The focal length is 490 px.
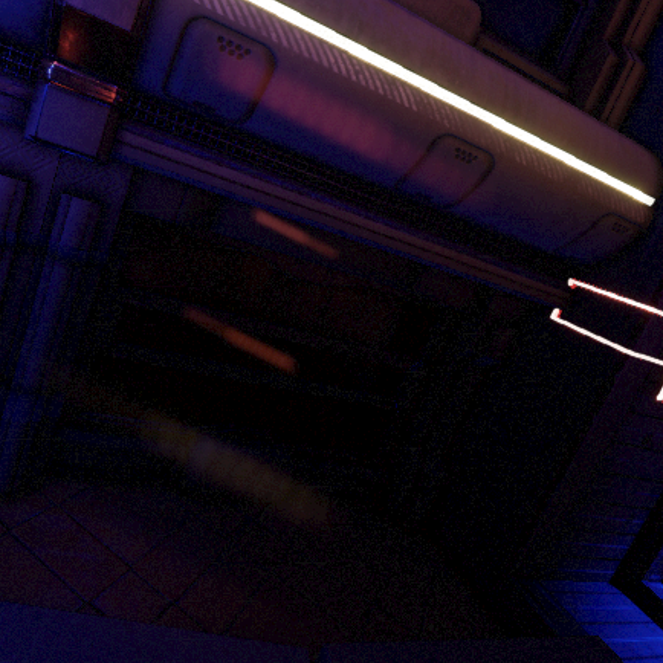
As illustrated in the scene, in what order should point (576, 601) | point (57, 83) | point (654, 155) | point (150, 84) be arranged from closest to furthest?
point (57, 83) < point (150, 84) < point (654, 155) < point (576, 601)

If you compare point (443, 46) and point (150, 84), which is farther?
point (443, 46)

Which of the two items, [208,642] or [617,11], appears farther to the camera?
[617,11]

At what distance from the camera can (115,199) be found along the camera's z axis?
3.49 meters

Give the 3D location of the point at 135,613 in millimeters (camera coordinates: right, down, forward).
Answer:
(-1457, 2024, 3646)

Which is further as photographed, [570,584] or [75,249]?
[570,584]

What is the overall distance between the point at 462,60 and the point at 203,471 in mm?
4298

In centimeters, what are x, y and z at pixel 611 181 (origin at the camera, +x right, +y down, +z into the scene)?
(239, -134, 447)

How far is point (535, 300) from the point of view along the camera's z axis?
5.13 m

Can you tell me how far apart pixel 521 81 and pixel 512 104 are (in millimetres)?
277

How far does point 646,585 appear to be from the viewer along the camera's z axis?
6.40 meters

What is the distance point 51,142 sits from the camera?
8.53 feet

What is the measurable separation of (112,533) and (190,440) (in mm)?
1140

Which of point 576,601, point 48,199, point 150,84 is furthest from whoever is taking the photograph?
point 576,601

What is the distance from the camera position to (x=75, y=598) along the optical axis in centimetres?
353

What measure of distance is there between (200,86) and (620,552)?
6.78 meters

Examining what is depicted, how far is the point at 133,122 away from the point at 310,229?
6.55ft

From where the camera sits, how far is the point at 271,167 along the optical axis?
3.59m

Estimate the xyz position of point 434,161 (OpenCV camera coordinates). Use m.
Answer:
(0.75, -1.31, 3.69)

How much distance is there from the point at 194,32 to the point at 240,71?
349mm

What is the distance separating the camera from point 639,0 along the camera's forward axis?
15.7ft

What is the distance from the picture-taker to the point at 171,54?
2.70 meters

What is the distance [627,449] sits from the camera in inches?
224
